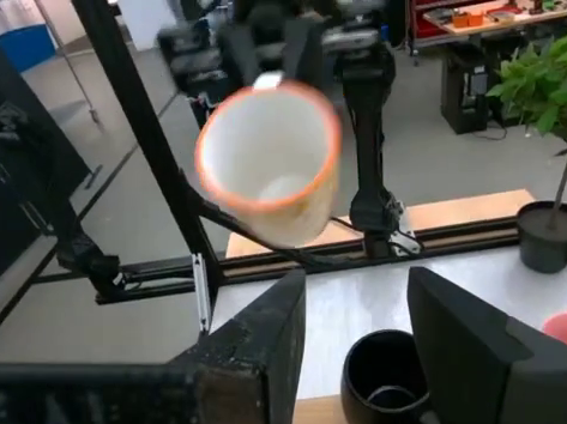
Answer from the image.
Query: From the camera's view, a person staring at the dark mug at 384,391 hears 'look at the orange-rimmed mug at 267,155'. Which way do they turn, right or left? Format: JSON
Result: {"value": "left"}
Query: Would the dark mug at 384,391 need a longer hook than the orange-rimmed mug at 267,155 to pull it in to the camera? Format: JSON
Result: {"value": "yes"}
Query: If a horizontal line swept down the image from its top edge, which would it touch first, the dark mug at 384,391 or the orange-rimmed mug at 267,155? Format: JSON
Result: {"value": "the orange-rimmed mug"}
Query: For which would a laser rangefinder at the camera measure a shorter light flight time: the orange-rimmed mug at 267,155 or the dark mug at 384,391? Format: JSON
Result: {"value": "the orange-rimmed mug"}
